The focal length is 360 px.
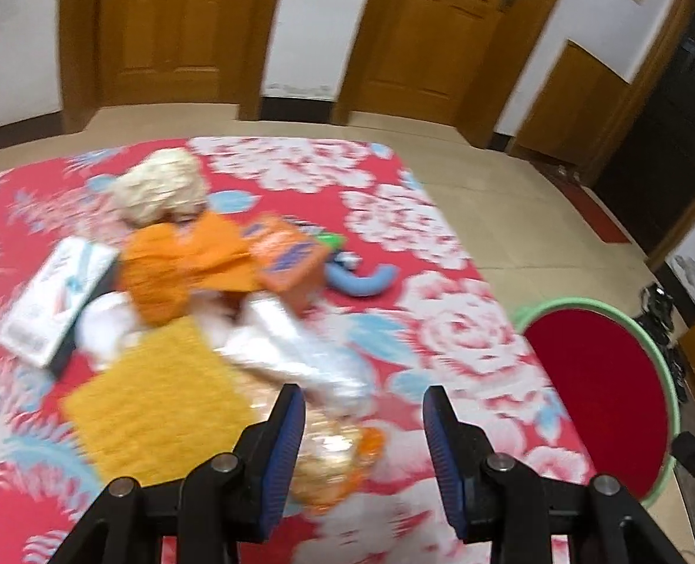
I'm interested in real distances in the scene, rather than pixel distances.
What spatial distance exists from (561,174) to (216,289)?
2.506 metres

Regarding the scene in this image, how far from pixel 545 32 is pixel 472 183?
3.400 feet

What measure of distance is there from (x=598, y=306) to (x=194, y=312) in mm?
397

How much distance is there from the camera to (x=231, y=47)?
1395 millimetres

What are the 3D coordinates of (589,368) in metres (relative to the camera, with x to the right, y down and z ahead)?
(0.309, 0.107, 0.379)

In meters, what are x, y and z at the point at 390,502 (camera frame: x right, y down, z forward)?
(0.020, 0.109, 0.154)

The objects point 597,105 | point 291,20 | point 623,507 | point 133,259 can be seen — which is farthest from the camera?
point 597,105

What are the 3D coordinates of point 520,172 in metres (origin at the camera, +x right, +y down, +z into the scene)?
(1.031, -0.675, 1.932)

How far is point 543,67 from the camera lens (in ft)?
5.200

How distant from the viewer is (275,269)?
180 millimetres

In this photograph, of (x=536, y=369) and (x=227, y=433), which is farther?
(x=536, y=369)

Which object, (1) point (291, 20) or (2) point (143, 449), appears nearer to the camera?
(2) point (143, 449)

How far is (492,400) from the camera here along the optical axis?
0.677ft

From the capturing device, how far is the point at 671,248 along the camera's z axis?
1.552 meters

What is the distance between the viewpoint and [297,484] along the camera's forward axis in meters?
0.141

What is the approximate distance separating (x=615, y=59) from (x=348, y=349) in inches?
103.48

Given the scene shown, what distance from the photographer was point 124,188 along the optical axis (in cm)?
21.2

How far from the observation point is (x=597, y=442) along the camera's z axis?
14.44 inches

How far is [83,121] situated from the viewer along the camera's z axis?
127.7 cm

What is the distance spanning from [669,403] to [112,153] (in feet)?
2.145

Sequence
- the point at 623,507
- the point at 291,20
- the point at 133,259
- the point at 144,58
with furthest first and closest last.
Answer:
1. the point at 144,58
2. the point at 291,20
3. the point at 133,259
4. the point at 623,507

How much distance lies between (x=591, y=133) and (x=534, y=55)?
83.5 cm

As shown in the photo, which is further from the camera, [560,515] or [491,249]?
[491,249]
